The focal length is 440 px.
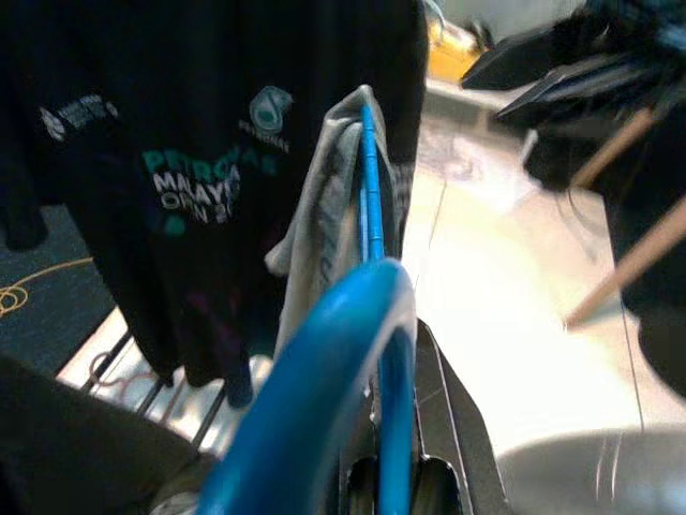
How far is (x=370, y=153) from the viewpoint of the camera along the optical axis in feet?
0.50

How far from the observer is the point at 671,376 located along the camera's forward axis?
101.4cm

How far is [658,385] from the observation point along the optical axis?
0.99 m

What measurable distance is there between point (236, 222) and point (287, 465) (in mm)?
429

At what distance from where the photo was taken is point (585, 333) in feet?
3.48

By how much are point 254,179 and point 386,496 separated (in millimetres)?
400

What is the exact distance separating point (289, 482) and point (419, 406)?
24mm

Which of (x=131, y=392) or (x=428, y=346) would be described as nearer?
(x=428, y=346)

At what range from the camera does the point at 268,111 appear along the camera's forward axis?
0.36m

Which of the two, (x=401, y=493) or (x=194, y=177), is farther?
(x=194, y=177)

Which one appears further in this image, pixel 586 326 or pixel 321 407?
pixel 586 326

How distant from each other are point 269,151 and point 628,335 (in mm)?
1074

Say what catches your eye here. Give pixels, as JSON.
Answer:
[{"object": "blue wire", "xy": [375, 323]}]

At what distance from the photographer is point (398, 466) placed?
0.221 ft

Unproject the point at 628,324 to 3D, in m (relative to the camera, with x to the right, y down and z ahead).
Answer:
(0.726, 0.172, 1.100)

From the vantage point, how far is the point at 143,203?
0.46 meters

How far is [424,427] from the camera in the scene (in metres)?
0.07

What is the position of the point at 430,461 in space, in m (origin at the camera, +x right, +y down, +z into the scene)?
(0.013, 0.031, 0.066)
